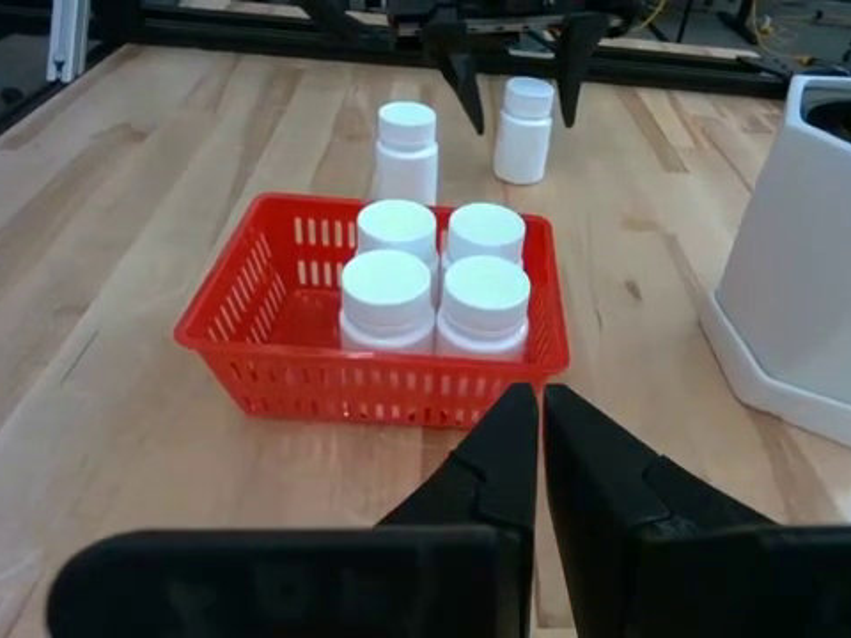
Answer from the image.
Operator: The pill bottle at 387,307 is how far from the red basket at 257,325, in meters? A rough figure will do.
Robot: 0.09 m
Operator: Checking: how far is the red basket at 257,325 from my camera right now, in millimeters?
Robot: 281 mm
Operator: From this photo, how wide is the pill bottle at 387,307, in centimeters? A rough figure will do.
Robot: 3 cm
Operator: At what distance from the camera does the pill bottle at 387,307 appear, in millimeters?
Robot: 223 mm
